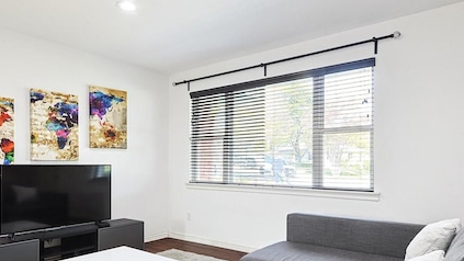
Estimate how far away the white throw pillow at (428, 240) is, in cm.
194.9
